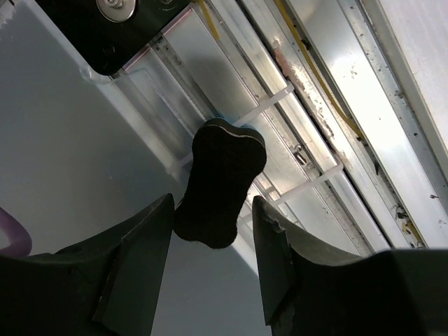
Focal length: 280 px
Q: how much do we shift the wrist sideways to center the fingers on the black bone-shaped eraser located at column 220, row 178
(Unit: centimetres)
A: right by 0.5 centimeters
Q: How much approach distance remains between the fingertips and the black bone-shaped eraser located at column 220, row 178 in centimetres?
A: 0.7 centimeters
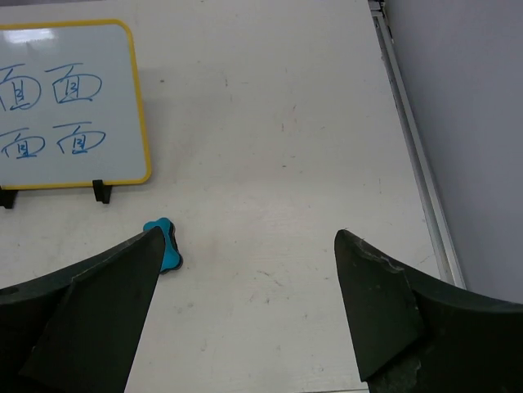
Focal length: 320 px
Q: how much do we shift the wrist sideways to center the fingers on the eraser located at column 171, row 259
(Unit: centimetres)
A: left by 11.2 centimeters
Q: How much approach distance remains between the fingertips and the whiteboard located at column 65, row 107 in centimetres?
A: 28.2 centimeters
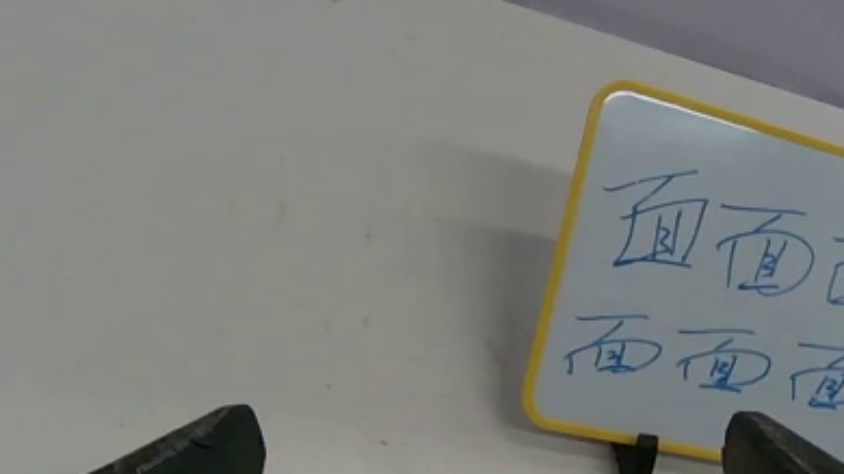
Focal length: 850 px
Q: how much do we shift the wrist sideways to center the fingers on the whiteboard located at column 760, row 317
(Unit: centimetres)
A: right by 15.7 centimeters
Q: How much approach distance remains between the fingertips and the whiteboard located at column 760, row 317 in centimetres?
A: 26.7 centimeters
